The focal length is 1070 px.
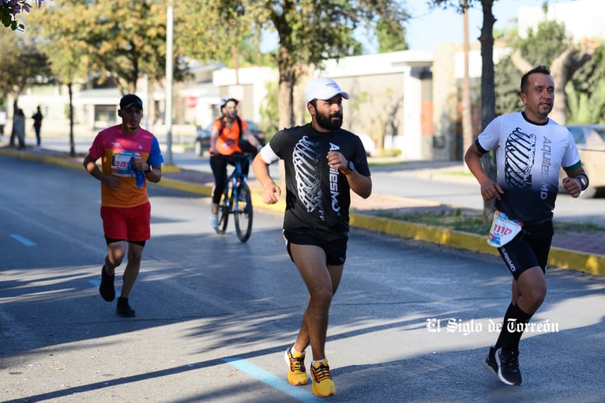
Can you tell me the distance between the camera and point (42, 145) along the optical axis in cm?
5276

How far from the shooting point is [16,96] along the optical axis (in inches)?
1912

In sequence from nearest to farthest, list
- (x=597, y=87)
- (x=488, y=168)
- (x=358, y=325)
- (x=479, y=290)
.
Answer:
(x=358, y=325) → (x=479, y=290) → (x=488, y=168) → (x=597, y=87)

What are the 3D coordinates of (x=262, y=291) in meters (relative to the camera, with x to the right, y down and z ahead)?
(-0.38, 0.85, 10.15)

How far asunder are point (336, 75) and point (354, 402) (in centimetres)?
4194

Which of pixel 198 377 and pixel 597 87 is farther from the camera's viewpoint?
pixel 597 87

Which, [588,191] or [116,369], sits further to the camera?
[588,191]

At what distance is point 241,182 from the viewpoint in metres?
14.5

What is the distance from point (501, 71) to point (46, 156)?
16180 mm

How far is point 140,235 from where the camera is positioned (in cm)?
872

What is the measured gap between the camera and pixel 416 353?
7.42m

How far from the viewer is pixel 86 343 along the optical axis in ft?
25.5

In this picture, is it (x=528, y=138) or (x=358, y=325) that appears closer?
(x=528, y=138)

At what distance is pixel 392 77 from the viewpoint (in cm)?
4417

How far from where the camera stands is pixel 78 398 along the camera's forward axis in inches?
244

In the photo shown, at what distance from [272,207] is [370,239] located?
4.75 metres

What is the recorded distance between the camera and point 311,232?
20.4 ft

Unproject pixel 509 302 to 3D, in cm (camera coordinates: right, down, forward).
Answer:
(185, 90, 958)

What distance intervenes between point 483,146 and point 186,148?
4595 cm

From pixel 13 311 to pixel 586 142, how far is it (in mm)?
15363

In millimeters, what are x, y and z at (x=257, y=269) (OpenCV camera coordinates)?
(-486, 736, 11671)

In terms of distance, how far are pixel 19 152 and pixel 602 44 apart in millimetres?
21363

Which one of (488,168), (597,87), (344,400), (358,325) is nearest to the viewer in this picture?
(344,400)
